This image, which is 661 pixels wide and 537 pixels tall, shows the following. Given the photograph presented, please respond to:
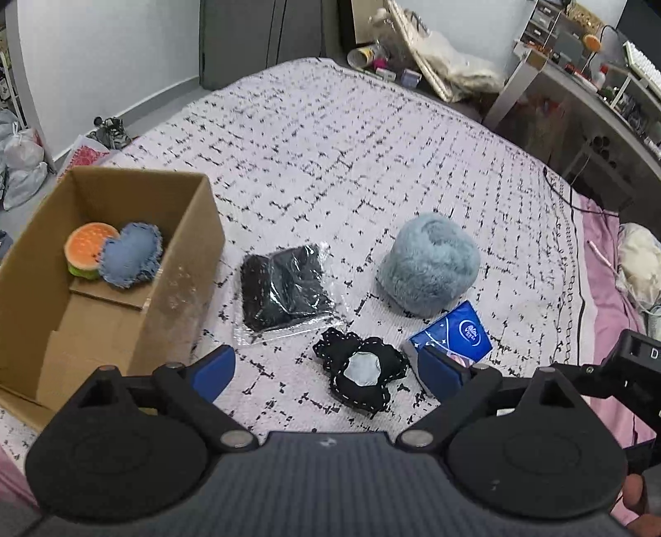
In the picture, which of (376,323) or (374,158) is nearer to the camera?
(376,323)

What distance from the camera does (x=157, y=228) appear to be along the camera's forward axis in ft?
0.791

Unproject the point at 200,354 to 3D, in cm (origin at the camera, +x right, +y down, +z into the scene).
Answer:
(-10.1, 6.2, 22.5)

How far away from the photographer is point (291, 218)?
0.304 metres

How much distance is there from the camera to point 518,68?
44.6 centimetres

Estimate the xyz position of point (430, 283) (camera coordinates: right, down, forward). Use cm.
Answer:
(7.7, 0.5, 22.2)

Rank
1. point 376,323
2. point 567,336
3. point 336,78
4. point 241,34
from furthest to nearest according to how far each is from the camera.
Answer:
1. point 241,34
2. point 336,78
3. point 567,336
4. point 376,323

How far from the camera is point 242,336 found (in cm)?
23.7

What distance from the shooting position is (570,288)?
325mm

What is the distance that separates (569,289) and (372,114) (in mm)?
409

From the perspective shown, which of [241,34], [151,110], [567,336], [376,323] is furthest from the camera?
[151,110]

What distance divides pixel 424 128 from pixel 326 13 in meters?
0.462

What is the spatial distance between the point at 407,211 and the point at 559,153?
31.19 inches

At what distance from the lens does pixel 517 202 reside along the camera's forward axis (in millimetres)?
392

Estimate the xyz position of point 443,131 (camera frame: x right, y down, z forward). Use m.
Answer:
(0.203, -0.254, 0.474)

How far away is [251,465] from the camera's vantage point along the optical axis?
0.168 ft

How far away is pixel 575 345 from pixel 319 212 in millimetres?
350

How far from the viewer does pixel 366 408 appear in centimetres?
20.0

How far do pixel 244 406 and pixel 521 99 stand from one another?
89.9cm

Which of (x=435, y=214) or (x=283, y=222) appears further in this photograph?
(x=283, y=222)

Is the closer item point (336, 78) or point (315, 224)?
point (315, 224)

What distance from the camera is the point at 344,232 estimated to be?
307 mm

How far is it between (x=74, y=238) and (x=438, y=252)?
0.311 meters
